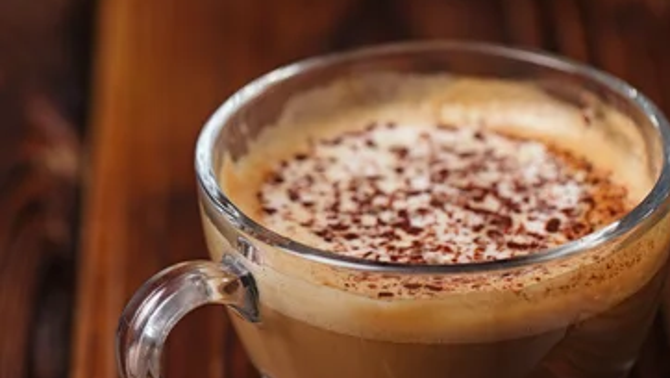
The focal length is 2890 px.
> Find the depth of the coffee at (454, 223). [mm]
588 mm
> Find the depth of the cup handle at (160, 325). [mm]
557 mm
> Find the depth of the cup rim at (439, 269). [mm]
540 mm
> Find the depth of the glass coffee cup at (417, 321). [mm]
549 mm
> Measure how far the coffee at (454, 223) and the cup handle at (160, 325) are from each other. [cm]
6.8 cm
